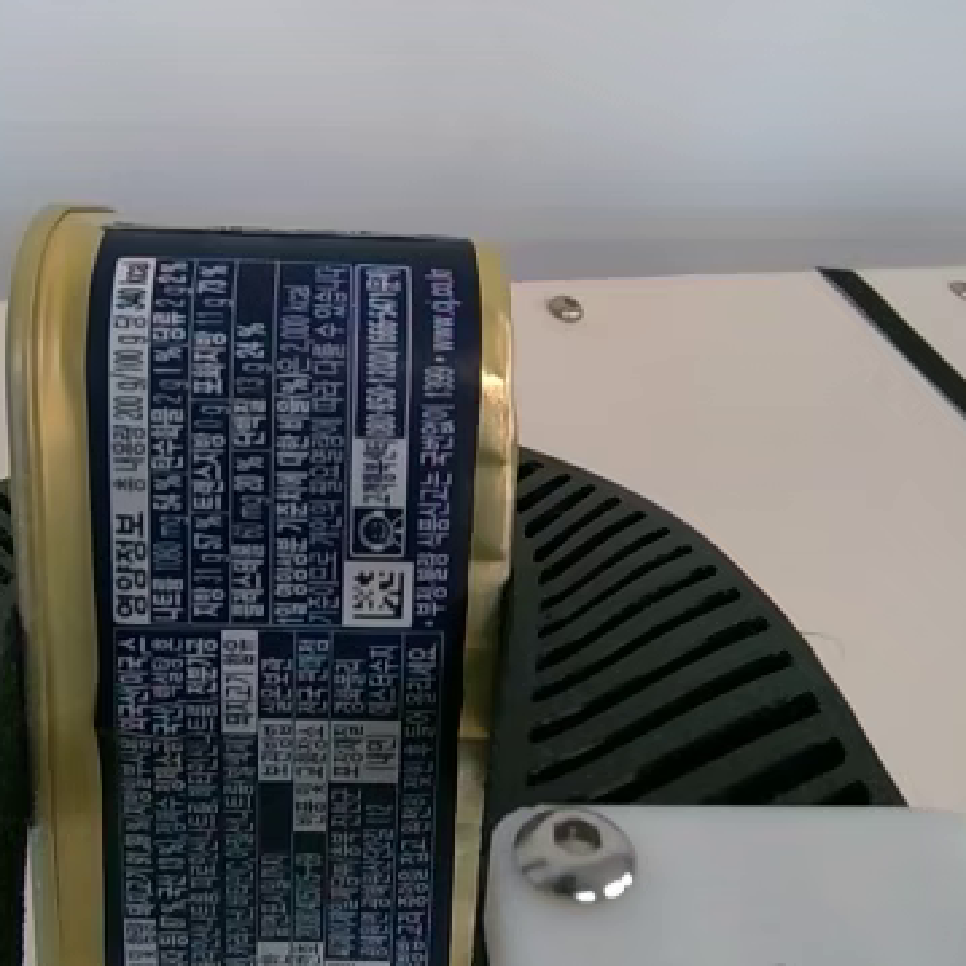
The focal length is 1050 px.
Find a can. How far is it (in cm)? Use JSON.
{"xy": [270, 630], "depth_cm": 10.2}
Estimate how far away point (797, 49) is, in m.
0.46
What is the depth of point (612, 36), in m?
0.41
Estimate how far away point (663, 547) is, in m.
0.11
